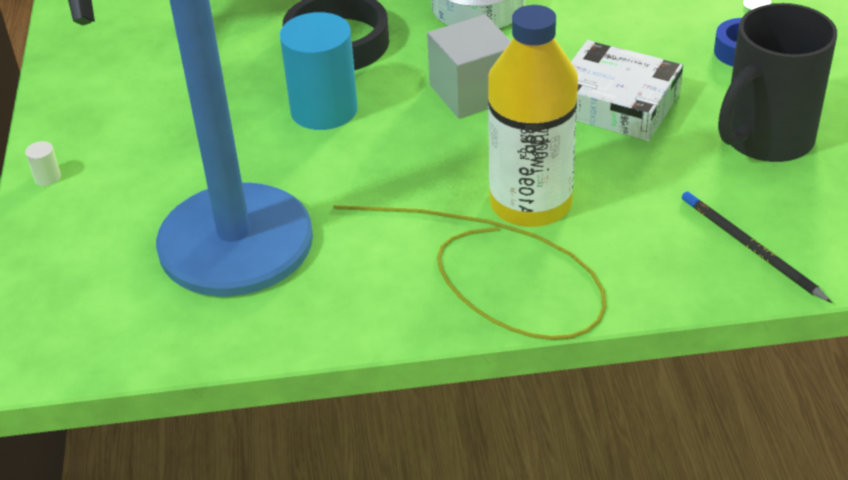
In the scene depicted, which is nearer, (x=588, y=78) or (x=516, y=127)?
(x=516, y=127)

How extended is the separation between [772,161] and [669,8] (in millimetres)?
225

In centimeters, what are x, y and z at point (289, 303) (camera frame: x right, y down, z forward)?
(-9.5, 4.5, 92.0)

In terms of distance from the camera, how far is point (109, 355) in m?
0.89

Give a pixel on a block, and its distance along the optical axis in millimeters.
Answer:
[464, 63], 1032 millimeters

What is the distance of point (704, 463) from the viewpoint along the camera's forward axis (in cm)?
196.4

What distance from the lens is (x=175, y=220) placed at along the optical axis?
96.9cm

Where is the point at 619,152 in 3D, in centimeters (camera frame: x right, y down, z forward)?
(15.4, -6.9, 102.7)

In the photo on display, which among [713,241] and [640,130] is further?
[640,130]

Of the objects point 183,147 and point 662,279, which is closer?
point 662,279

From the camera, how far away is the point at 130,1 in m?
1.22

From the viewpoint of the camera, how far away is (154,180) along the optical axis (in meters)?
1.03

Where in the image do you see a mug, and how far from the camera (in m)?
(778, 82), 0.961 m

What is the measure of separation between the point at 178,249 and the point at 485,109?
286 millimetres

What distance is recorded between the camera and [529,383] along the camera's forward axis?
2094mm

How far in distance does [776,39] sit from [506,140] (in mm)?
250

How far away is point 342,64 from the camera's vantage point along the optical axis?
1.03 m

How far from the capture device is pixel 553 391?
208.0cm

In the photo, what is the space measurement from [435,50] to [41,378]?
408 mm
